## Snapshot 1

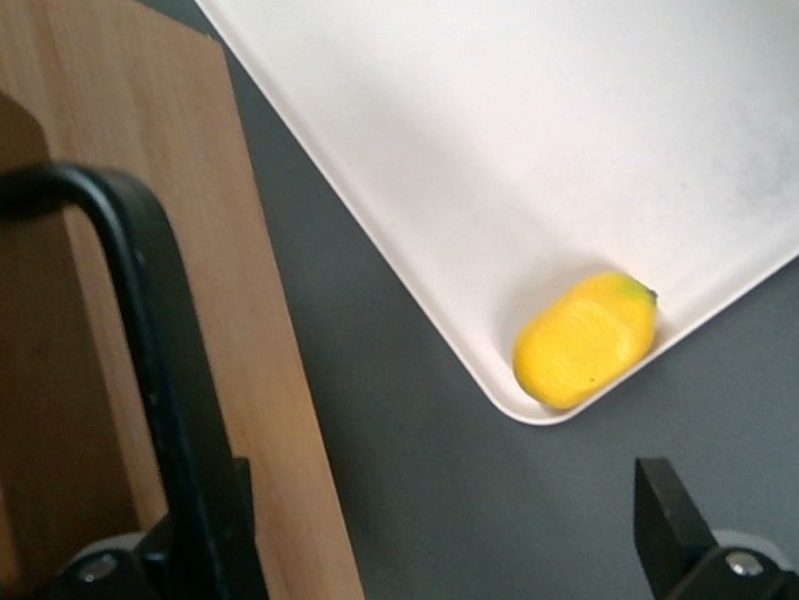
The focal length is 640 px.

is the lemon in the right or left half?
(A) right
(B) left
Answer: A
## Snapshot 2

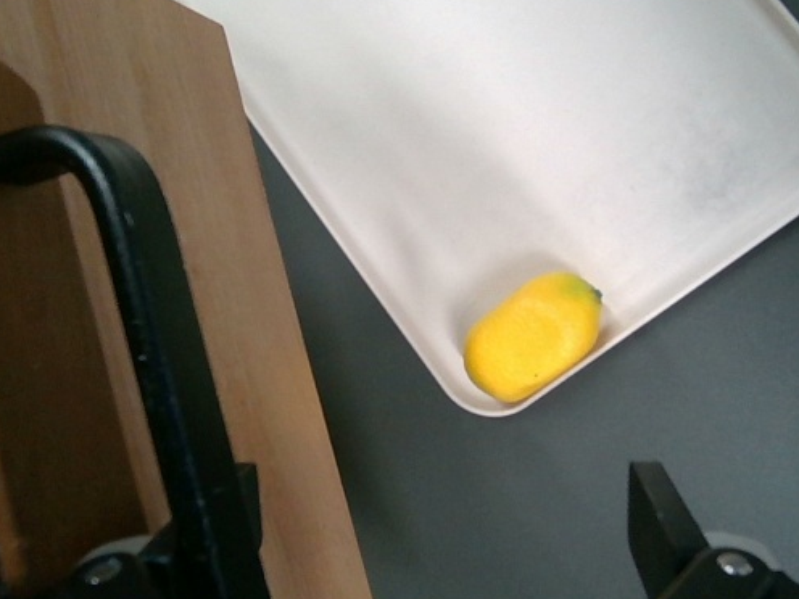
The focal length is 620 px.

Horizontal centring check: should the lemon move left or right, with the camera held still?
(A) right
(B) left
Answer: B
